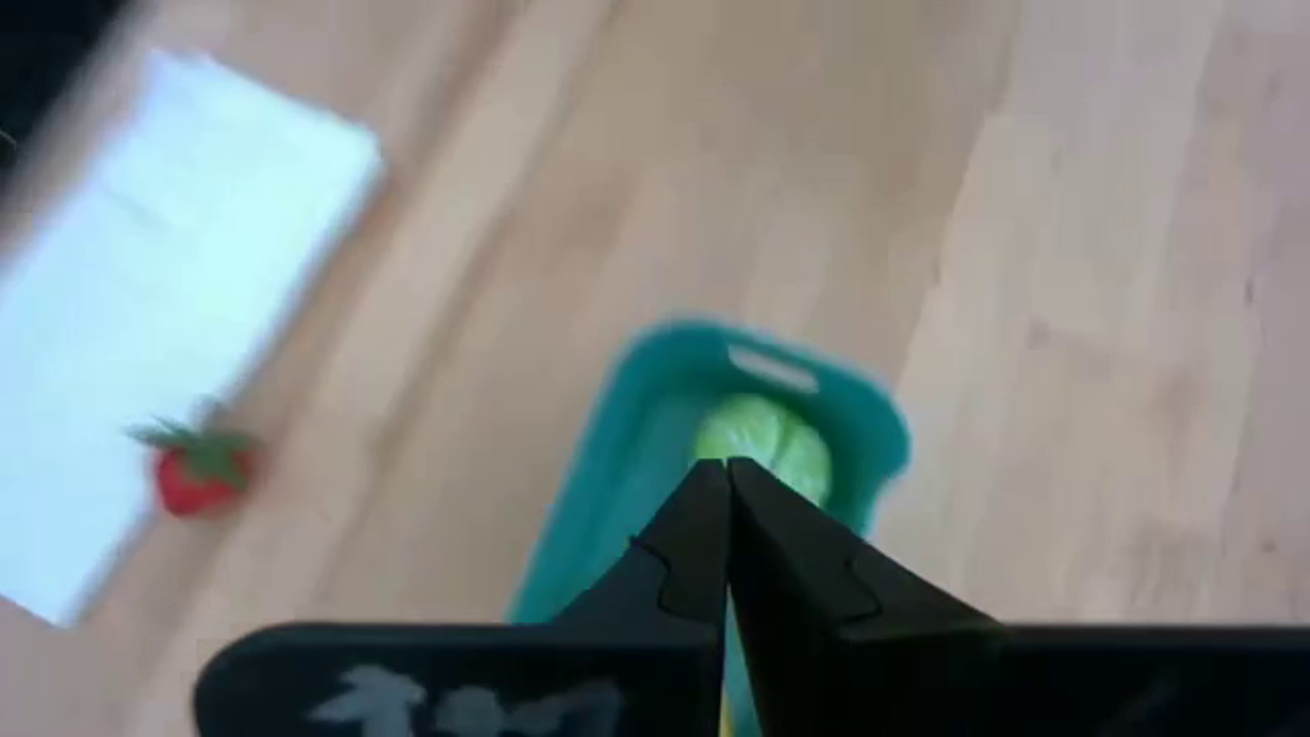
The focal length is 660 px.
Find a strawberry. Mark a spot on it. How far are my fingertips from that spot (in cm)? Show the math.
Where the fingertips would meet: at (722, 484), depth: about 10.9 cm
Strawberry: at (201, 461), depth: about 25.1 cm
Forward = object depth - fingertip depth = 25.1 - 10.9 = 14.2 cm
Right of the fingertips: about -18.5 cm
Down from the fingertips: about 1.6 cm
Distance = sqrt(forward^2 + right^2 + down^2) = sqrt(14.2^2 + (-18.5)^2 + 1.6^2) = 23.4 cm
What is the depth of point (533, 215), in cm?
31.0
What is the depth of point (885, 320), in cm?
29.4
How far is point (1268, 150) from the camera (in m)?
0.32
